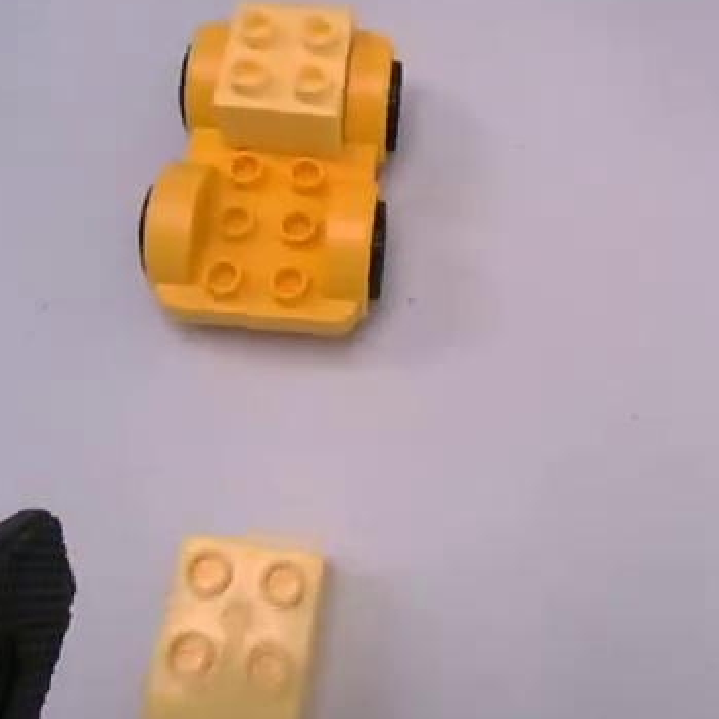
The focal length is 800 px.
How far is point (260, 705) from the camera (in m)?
0.16
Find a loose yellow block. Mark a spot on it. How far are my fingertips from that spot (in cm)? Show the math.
Where the fingertips would meet: pixel (451, 552), depth ≈ 9.5 cm
Loose yellow block: pixel (233, 644), depth ≈ 16.4 cm
Forward = object depth − fingertip depth = 16.4 − 9.5 = 6.9 cm
Right of the fingertips ≈ -4.4 cm
Down from the fingertips ≈ 4.5 cm
Distance = √(forward² + right² + down²) = √(6.9² + (-4.4)² + 4.5²) = 9.3 cm
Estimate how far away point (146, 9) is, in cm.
26.3
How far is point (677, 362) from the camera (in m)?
0.22
